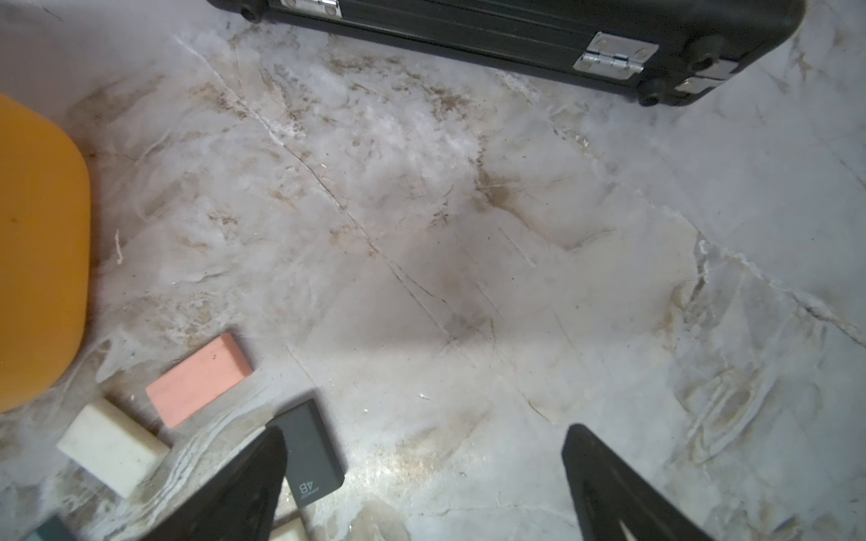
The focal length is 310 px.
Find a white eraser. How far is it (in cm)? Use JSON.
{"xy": [112, 447], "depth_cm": 15.2}
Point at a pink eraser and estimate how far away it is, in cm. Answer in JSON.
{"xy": [214, 369], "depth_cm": 15.8}
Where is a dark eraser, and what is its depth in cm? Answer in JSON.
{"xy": [314, 470], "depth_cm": 15.7}
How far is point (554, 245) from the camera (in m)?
0.183
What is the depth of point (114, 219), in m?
0.169
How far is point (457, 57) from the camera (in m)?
0.181
